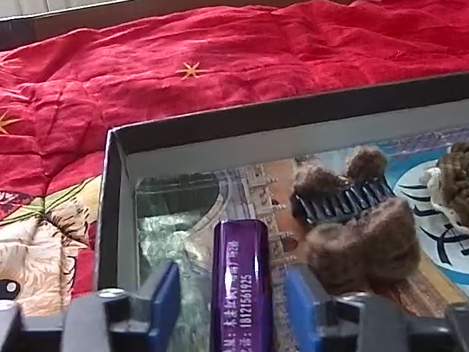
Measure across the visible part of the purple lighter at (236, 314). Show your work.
Physical size ≈ 2.0 cm
Opposite edges: (213, 314), (272, 314)
Size in the image = 272 - 213 = 59 px
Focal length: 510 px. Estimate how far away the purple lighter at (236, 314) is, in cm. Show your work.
Distance from the camera = focal length × physical size / size in the image = 510 × 2.0 / 59 = 17.3 cm
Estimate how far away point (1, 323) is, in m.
0.083
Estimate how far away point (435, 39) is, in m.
0.365
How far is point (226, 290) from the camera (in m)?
0.170
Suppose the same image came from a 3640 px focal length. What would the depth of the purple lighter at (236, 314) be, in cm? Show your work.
Distance from the camera = focal length × physical size / size in the image = 3640 × 2.0 / 59 = 123.4 cm
